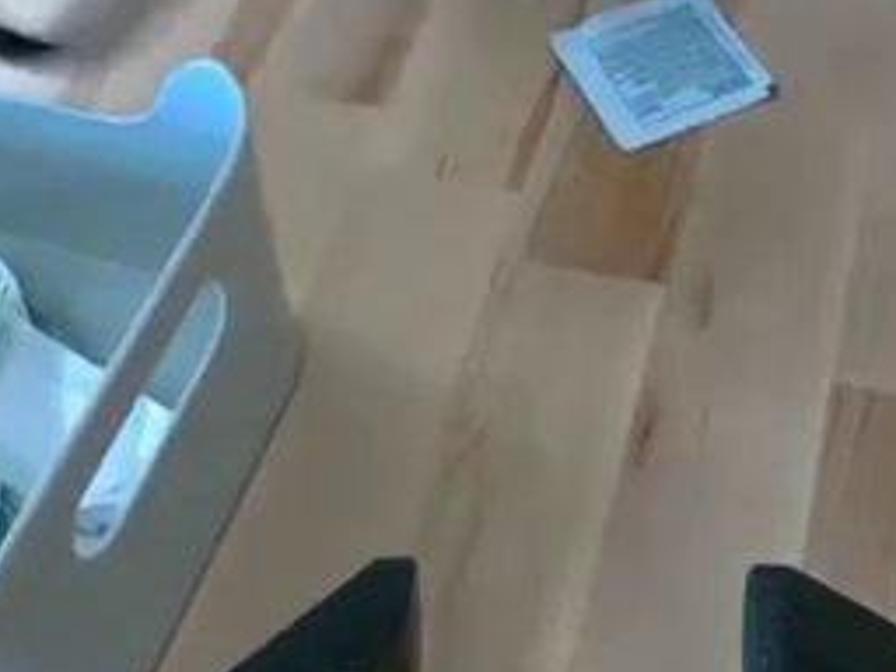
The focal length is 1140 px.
In reality, the small white square at (656, 57) is 4.8 centimeters wide.
Seen from the camera, the small white square at (656, 57) lies at a depth of 32.8 centimeters.
